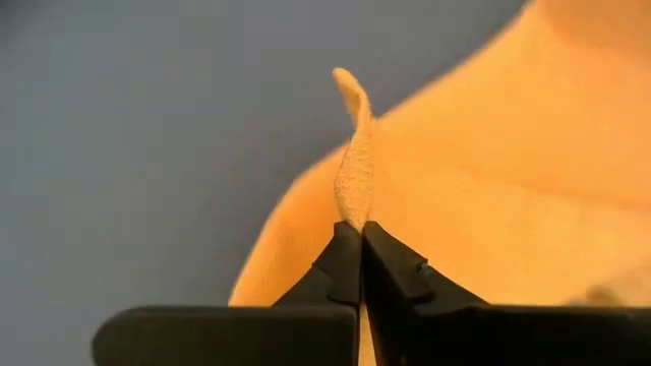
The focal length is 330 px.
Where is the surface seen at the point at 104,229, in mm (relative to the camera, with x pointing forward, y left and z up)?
(177, 121, -23)

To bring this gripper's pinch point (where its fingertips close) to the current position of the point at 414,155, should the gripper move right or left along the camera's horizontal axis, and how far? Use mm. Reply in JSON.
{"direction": "right", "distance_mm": 37}

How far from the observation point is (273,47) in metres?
0.20

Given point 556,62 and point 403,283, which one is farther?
point 556,62

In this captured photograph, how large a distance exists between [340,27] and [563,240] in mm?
182

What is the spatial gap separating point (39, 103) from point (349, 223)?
0.18 meters

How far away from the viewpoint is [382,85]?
214 mm

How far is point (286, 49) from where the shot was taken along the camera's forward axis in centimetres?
20.2

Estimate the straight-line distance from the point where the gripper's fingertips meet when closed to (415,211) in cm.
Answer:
7.7

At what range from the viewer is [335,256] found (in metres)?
0.08

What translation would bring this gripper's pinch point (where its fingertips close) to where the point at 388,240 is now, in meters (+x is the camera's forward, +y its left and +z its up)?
(-0.020, -0.006, 0.004)

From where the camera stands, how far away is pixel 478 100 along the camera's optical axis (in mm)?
190

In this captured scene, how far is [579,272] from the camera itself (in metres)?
0.18

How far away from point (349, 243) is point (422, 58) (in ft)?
0.58

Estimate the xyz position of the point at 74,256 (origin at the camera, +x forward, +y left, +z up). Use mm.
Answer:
(173, 135, -37)

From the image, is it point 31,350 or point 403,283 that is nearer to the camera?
point 403,283

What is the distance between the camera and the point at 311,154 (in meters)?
0.20

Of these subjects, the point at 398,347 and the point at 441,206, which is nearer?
the point at 398,347

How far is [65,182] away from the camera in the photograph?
17.4cm

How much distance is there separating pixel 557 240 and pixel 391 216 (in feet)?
0.31

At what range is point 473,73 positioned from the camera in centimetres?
19.5

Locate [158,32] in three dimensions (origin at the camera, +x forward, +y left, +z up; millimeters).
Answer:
(187, 98, 89)

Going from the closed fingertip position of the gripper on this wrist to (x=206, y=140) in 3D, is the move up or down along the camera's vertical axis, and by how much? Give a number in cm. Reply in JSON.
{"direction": "up", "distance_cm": 4.5}

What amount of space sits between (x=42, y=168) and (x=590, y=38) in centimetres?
31.9

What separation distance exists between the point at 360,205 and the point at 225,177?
0.346 feet
